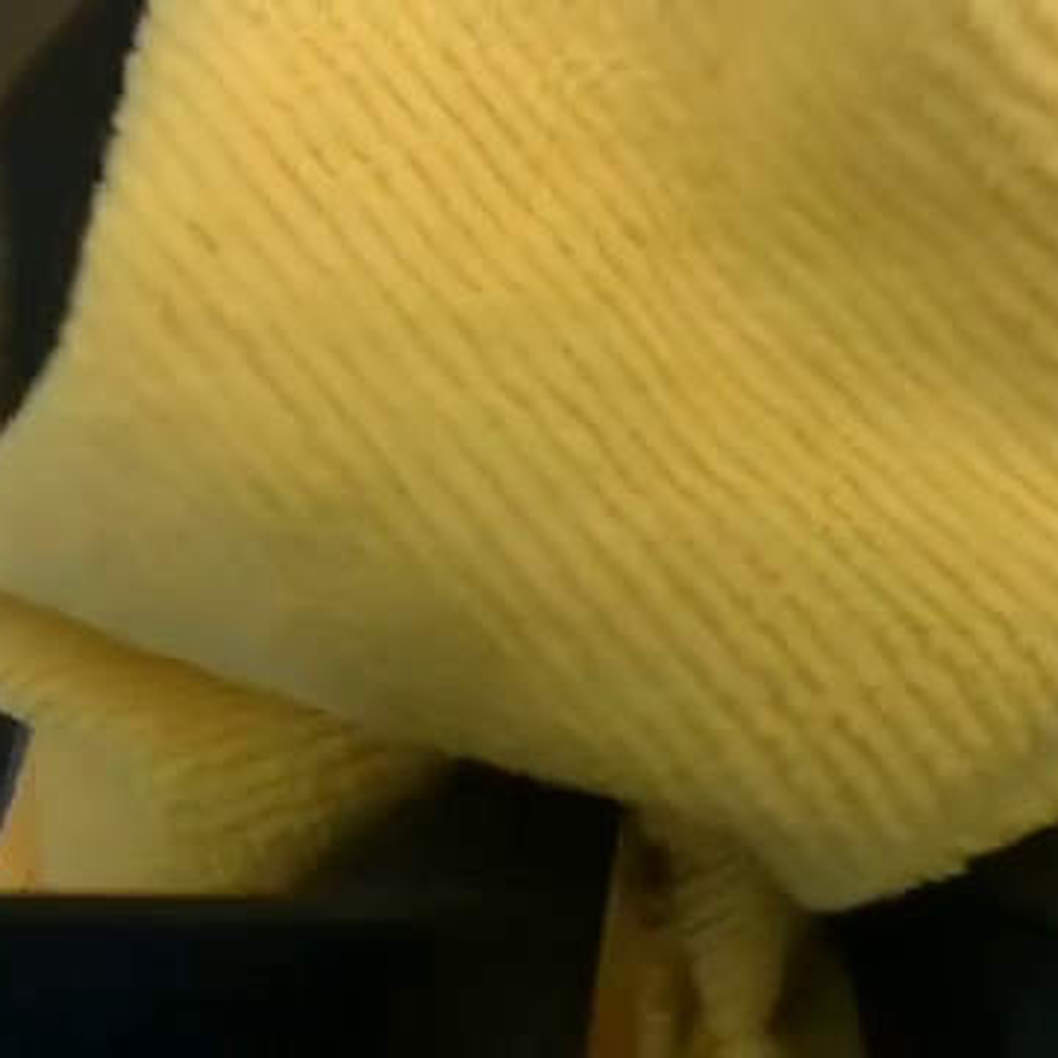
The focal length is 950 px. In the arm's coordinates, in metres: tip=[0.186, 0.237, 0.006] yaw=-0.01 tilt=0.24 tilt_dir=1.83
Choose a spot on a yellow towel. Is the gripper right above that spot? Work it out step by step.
Yellow towel: at (712, 421)
Where the gripper would land: (719, 694)
Offset right in the image ~ -0.002 m
Offset up in the image ~ 0.032 m
Image right, in the arm's axes = (cos(yaw), sin(yaw)) = (cos(-0.01), sin(-0.01)) = (1.000, -0.010)
Image up, in the arm's axes = (-sin(yaw), cos(yaw)) = (0.010, 1.000)
Move = offset right * image right + offset up * image up = -0.002 * (1.000, -0.010) + 0.032 * (0.010, 1.000) = (-0.002, 0.032) m
Goal = tip + move = (0.186, 0.237) + (-0.002, 0.032) = (0.184, 0.269) m
Distance to move = sqrt((-0.002)**2 + 0.032**2) = 0.032 m
Lined up (within 0.02 m)? 0.032 >= 0.02, so no
